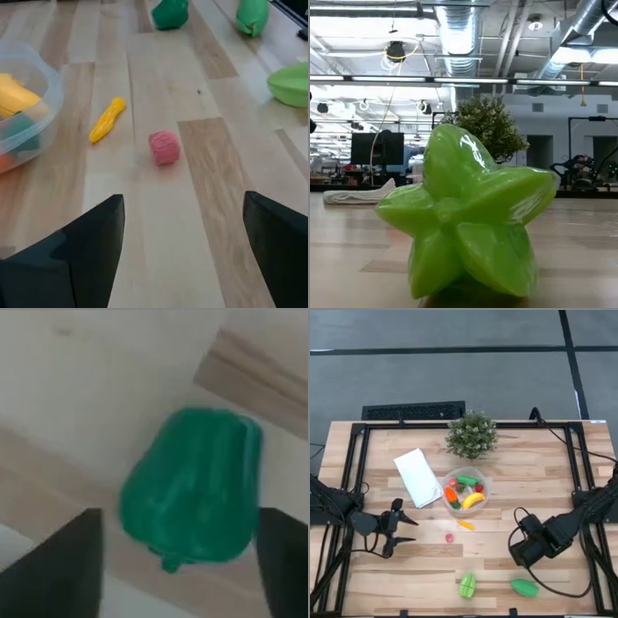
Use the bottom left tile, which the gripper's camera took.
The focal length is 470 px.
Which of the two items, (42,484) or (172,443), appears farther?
(42,484)

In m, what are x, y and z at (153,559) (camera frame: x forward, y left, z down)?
(0.202, 0.000, 0.040)

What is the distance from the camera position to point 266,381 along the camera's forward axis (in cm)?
17.8

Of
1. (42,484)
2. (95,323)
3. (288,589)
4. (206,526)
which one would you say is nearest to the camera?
(288,589)

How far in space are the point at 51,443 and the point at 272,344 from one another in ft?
0.30

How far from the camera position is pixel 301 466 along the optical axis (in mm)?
189

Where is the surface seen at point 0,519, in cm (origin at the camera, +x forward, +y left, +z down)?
(19.6, 6.4, 2.3)

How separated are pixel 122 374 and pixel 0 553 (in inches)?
3.66

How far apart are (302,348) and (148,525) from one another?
0.09m

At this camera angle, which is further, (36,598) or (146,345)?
(146,345)

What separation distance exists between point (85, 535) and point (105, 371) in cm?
10.1

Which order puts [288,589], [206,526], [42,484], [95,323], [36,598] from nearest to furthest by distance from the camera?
1. [36,598]
2. [288,589]
3. [206,526]
4. [95,323]
5. [42,484]

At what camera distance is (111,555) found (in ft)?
0.66

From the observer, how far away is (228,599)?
8.21 inches

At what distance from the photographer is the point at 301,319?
0.561 feet

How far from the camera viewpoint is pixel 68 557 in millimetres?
78

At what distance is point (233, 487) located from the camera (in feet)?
0.48

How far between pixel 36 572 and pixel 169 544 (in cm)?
8.1

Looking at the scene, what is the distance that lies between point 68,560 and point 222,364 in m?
0.12

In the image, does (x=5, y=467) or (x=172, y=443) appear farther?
(x=5, y=467)

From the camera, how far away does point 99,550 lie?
9.4 centimetres

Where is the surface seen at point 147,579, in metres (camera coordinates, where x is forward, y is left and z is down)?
(0.205, 0.003, 0.050)

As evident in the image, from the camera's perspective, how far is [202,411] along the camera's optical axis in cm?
15.7
